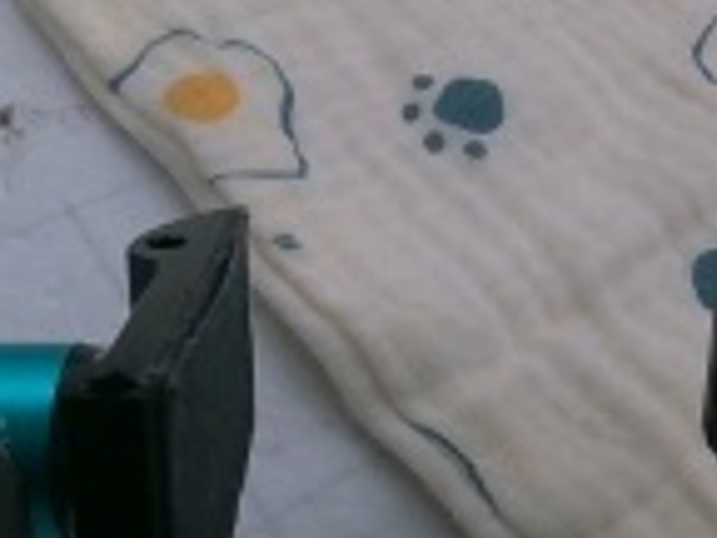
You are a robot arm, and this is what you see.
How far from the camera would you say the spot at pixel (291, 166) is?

Approx. 151 mm

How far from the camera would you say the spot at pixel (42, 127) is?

Approx. 148 mm

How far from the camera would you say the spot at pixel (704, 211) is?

Approx. 160 mm

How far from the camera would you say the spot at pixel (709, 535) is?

Approx. 129 mm

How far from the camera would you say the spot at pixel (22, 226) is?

Approx. 138 mm

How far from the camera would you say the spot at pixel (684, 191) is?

Approx. 162 mm

